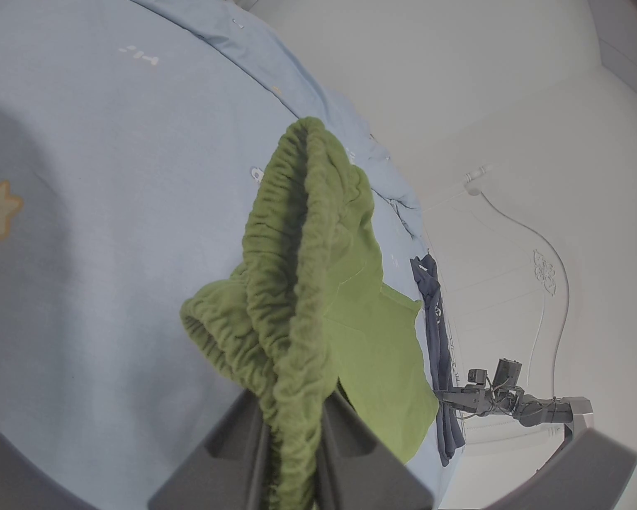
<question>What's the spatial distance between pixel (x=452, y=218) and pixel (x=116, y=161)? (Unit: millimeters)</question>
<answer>about 1441 millimeters</answer>
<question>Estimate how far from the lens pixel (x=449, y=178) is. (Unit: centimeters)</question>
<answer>about 130.4 centimeters</answer>
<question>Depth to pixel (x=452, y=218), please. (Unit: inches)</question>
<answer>about 46.6 inches</answer>
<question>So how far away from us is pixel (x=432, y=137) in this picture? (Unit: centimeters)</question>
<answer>about 151.5 centimeters</answer>
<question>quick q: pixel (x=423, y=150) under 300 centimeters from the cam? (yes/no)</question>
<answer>yes</answer>
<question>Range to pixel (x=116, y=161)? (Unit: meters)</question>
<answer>about 0.101 meters</answer>
